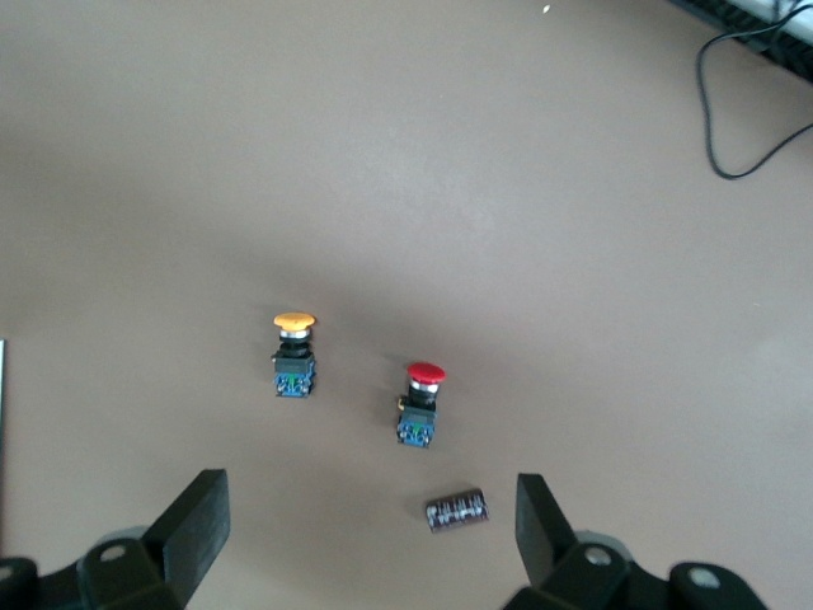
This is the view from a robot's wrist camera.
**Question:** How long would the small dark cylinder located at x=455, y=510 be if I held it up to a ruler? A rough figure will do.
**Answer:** roughly 0.06 meters

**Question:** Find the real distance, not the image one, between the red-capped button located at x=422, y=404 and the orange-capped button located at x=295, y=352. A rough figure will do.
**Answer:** roughly 0.13 meters

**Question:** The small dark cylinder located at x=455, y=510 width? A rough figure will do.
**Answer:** roughly 0.03 meters

